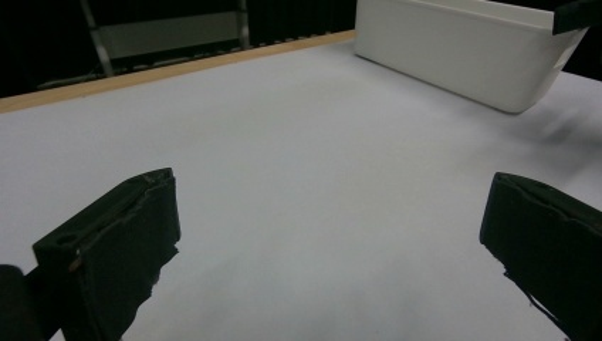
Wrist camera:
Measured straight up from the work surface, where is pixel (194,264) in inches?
0.0

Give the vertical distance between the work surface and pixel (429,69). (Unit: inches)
0.9

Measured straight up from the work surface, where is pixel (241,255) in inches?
0.0

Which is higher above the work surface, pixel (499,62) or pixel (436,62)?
pixel (499,62)

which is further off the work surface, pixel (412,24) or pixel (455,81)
pixel (412,24)

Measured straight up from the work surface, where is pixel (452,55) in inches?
1.9

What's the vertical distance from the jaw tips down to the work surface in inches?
3.6

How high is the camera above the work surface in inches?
6.6

